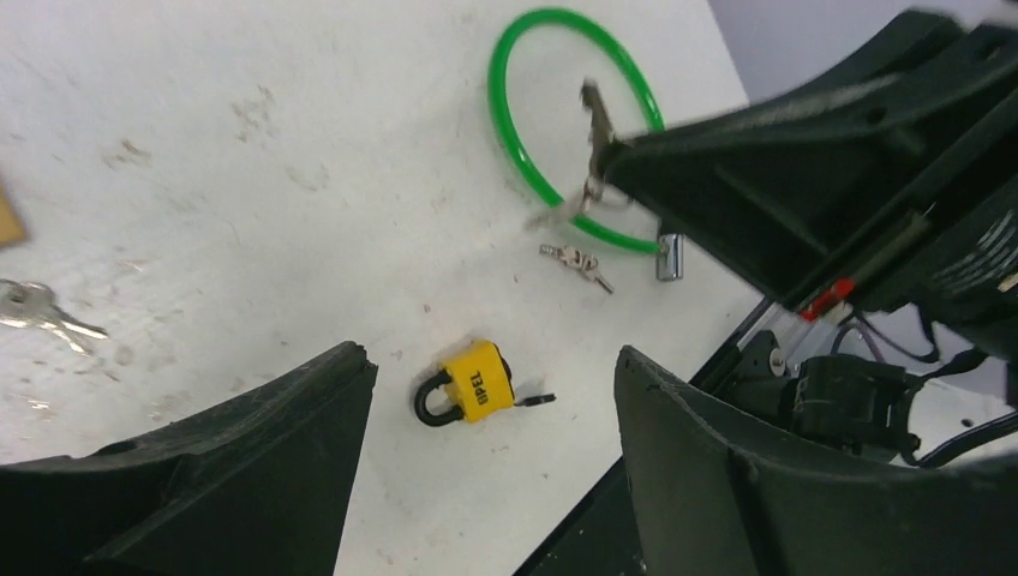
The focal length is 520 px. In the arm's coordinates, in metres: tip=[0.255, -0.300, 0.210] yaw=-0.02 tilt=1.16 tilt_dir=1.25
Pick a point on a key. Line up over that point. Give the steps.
Key: pixel (30, 311)
Where the gripper would land: (317, 370)
Offset right in the picture: about -0.134 m
Offset up in the picture: about 0.023 m
Picture right, in the arm's axes = (cos(yaw), sin(yaw)) = (cos(-0.02), sin(-0.02)) = (1.000, -0.020)
Picture up, in the arm's axes = (-sin(yaw), cos(yaw)) = (0.020, 1.000)
Move = offset right * picture right + offset up * picture up = -0.134 * (1.000, -0.020) + 0.023 * (0.020, 1.000) = (-0.134, 0.026) m
Goal = tip + move = (0.255, -0.300) + (-0.134, 0.026) = (0.121, -0.274) m
Length of the move = sqrt((-0.134)^2 + 0.026^2) = 0.136 m
Lined up already (within 0.02 m)? 0.136 >= 0.02, so no
